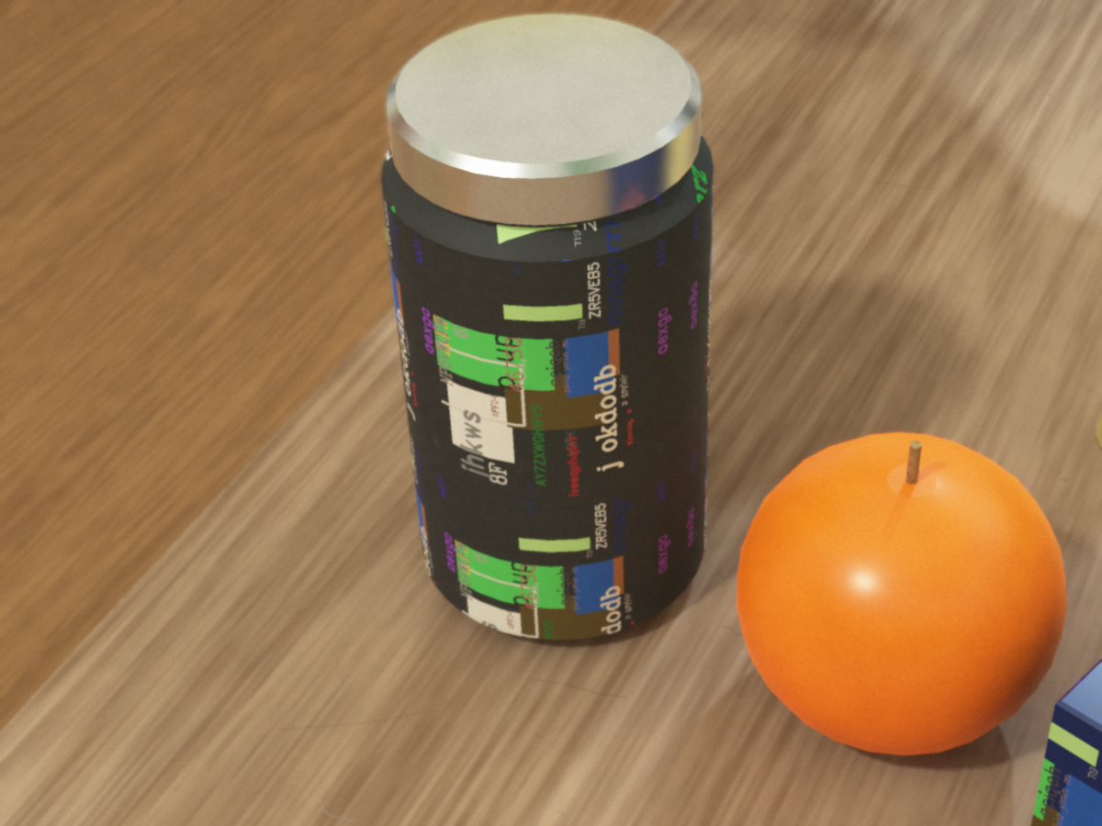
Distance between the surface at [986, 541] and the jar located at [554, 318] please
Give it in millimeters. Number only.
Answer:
100
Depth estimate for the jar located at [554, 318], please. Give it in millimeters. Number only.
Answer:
388
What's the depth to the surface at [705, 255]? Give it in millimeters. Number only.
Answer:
407
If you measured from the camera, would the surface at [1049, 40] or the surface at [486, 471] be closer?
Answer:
surface at [486, 471]
